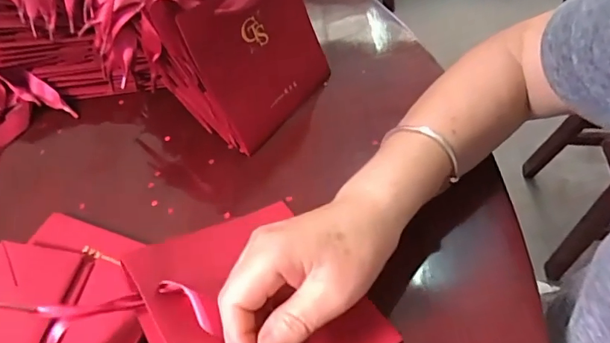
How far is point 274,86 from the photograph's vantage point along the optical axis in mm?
437

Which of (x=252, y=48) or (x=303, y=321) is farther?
(x=252, y=48)

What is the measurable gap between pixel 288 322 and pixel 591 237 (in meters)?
1.108

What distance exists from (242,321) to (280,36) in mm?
282

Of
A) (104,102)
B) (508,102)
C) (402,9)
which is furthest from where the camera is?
(402,9)

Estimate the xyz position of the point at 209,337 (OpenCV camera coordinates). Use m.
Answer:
(-0.060, 0.102, 0.282)

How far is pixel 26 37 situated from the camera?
47.0cm

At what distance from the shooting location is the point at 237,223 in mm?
360

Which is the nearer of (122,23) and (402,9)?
(122,23)

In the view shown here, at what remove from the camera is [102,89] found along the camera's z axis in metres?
0.488

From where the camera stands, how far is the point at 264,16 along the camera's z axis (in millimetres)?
414

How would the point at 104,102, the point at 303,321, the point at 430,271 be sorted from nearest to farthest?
the point at 303,321 → the point at 430,271 → the point at 104,102

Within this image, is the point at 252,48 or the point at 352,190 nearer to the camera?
the point at 352,190

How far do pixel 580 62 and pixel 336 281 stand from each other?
0.700ft

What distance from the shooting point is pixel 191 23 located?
1.165 ft

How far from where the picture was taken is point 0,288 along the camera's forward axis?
12.86 inches

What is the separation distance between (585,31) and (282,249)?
23.6 cm

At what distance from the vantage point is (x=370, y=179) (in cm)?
30.7

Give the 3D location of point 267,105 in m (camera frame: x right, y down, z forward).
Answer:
(-0.037, -0.064, 0.433)

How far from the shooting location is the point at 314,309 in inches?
9.97

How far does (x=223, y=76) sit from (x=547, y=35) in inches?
9.67

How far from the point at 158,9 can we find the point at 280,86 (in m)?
0.142

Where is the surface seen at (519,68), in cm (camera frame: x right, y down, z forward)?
(15.4, -7.5, 34.6)
